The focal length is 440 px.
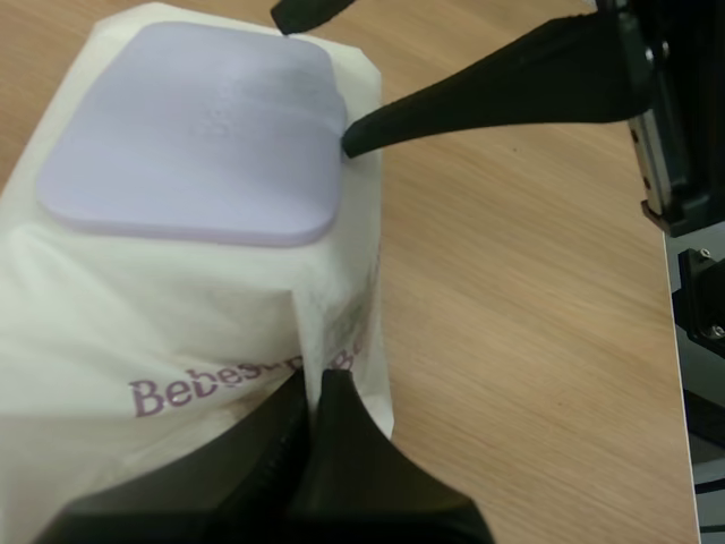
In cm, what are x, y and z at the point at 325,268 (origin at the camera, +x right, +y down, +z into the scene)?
(-1.3, -0.1, 13.1)

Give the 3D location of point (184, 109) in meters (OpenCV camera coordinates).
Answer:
(-0.060, -0.052, 0.140)

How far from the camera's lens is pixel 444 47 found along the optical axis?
369 millimetres

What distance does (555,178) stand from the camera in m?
0.311

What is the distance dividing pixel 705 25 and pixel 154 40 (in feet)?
0.546

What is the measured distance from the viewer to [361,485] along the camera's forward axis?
6.5cm

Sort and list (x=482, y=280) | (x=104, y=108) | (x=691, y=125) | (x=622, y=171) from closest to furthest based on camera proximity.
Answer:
(x=691, y=125)
(x=104, y=108)
(x=482, y=280)
(x=622, y=171)

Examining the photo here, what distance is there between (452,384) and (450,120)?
12.3 cm

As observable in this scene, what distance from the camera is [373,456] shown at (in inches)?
3.13

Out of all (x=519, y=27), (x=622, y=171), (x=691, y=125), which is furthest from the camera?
(x=519, y=27)

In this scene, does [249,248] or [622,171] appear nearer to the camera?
[249,248]

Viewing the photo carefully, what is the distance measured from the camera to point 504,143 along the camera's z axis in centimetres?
31.6

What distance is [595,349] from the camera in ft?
0.769

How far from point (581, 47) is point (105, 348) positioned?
0.141 m

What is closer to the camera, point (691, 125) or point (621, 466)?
point (691, 125)

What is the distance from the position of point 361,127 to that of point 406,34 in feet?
0.916

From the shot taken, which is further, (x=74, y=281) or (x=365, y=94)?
(x=365, y=94)

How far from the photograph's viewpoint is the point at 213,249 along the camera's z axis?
0.400 ft

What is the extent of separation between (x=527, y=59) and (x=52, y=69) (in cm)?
24.1

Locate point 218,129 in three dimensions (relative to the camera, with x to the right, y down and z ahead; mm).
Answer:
(-48, -45, 138)

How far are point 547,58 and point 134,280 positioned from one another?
117 millimetres

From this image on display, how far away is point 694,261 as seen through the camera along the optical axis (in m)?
0.310

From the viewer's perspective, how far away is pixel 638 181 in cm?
34.6
